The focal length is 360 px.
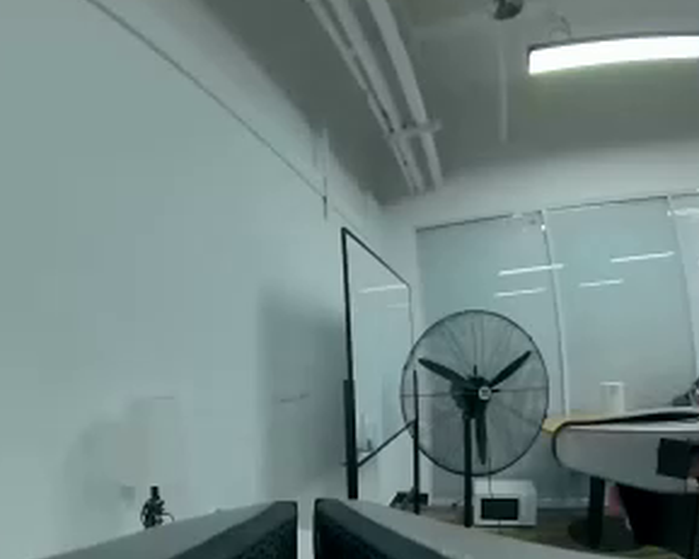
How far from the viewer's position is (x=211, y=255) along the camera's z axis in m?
1.179

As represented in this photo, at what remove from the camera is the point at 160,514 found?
647mm

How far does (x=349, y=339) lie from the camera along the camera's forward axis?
1.399 meters

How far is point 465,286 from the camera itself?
3.232 meters

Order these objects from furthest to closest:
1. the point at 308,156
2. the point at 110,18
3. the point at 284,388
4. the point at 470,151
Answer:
1. the point at 470,151
2. the point at 308,156
3. the point at 284,388
4. the point at 110,18

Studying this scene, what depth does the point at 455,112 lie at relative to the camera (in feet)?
11.491

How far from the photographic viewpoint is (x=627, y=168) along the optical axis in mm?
2989

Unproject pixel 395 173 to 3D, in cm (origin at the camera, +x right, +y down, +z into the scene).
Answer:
(47.4, -108.6, 368.6)

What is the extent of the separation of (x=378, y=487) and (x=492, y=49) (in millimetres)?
3508

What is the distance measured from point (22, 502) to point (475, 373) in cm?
184.1

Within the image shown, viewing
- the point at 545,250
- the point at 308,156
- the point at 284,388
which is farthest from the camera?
the point at 545,250

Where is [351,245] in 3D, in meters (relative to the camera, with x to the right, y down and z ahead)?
(0.012, -0.148, 1.589)

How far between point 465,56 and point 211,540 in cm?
349.9

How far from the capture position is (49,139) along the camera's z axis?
2.189ft

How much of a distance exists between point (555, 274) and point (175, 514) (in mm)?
3205

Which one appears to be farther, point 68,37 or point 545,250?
point 545,250

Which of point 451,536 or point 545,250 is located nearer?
point 451,536

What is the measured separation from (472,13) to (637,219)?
7.175 feet

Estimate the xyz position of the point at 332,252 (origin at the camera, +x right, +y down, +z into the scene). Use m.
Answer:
(-0.103, -0.166, 2.250)

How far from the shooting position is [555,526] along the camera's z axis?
2164mm

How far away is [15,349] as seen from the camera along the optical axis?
0.536 meters

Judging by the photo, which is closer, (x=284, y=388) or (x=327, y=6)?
(x=284, y=388)

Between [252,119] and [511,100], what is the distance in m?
2.761
